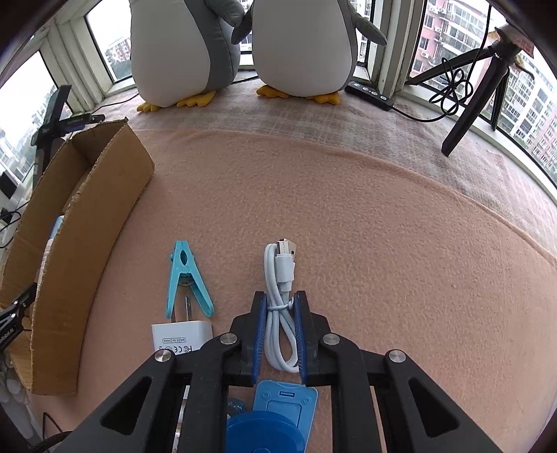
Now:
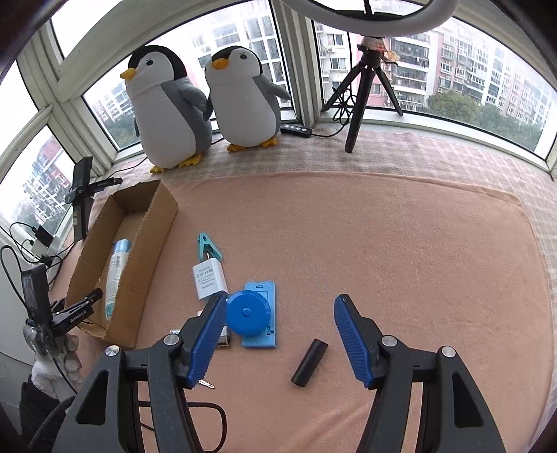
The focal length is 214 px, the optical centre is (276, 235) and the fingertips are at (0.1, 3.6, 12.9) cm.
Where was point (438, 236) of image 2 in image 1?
[523, 325]
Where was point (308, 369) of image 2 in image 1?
out of view
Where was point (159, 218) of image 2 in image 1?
[110, 191]
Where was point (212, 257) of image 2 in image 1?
[193, 315]
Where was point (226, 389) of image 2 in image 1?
out of view
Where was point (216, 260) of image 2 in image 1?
[202, 322]
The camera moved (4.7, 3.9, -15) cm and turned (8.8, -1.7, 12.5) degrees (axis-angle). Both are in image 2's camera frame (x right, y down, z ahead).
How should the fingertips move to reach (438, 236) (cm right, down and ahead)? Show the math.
Same point in image 1: (523, 325)
Lens distortion: too large to triangulate
Depth by eye ≈ 20.9 cm
Right of the camera ≈ 20.0 cm
Down from the camera ≈ 0.2 cm
From the fingertips = (right, down, depth) - fingertips = (20.0, 0.2, 20.9) - (0.1, 3.6, 12.9) = (19.9, -3.4, 8.0) cm
Between the fingers? no
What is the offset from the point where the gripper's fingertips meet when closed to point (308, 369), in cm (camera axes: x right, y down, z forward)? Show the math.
Same point in image 1: out of view, so can't triangulate
Depth by eye ≈ 16.5 cm
Right of the camera ≈ 2.9 cm
Down from the camera ≈ 12.2 cm
From the fingertips = (right, down, depth) - fingertips = (2.9, 12.2, 16.5) - (0.1, 3.6, 12.9) = (2.8, 8.6, 3.6) cm
Between the fingers? no
